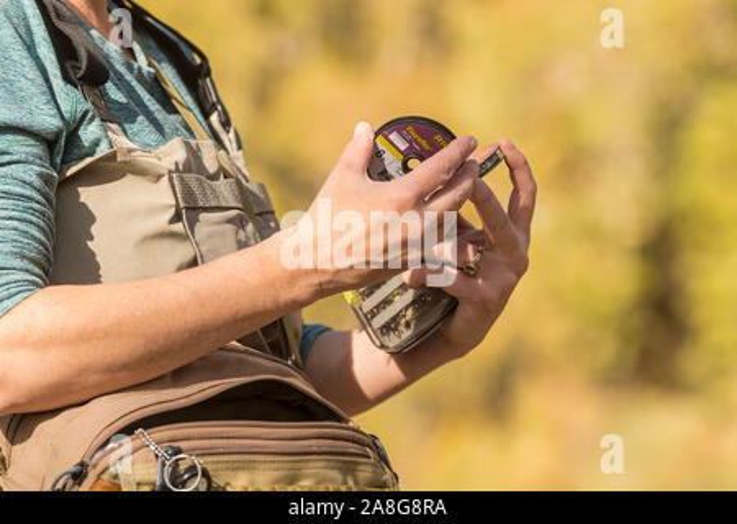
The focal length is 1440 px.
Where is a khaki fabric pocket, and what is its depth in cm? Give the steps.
Pixel: (254, 457)
Edges: (90, 467), (382, 457)
Apparent span = sqrt((382 - 90)**2 + (467 - 457)**2) = 292 px
Physical span ~ 21.0 cm
Distance from the camera = focal length * physical span / apparent span = 1440 * 21.0 / 292 = 103.6 cm
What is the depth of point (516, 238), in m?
1.247
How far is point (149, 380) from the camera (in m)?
1.063
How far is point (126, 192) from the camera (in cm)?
110.2
